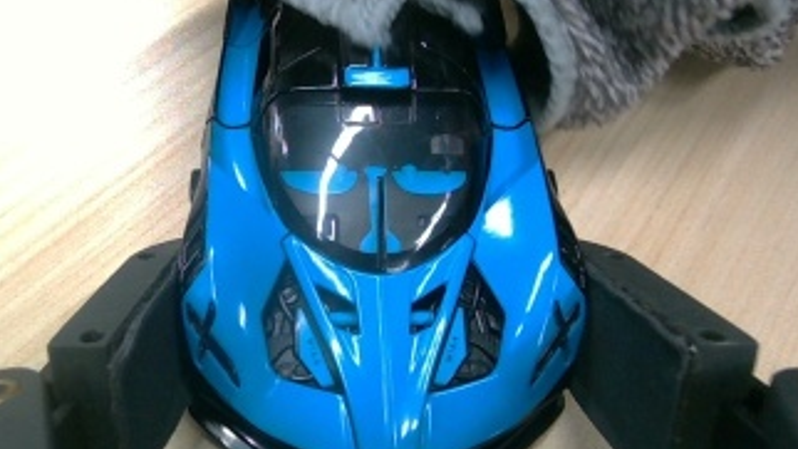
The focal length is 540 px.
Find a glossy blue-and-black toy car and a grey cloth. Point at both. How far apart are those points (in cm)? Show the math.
Glossy blue-and-black toy car: at (382, 269), depth ≈ 8.0 cm
Grey cloth: at (625, 3), depth ≈ 10.0 cm
Difference in the image plane ≈ 6.8 cm
Depth difference = 10.0 − 8.0 = 2.0 cm
Distance = √(difference in the image plane² + depth difference²) = √(6.8² + 2.0²) = 7.1 cm
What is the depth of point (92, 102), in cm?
13.7
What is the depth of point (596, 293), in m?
0.078
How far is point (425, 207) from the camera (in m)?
0.085
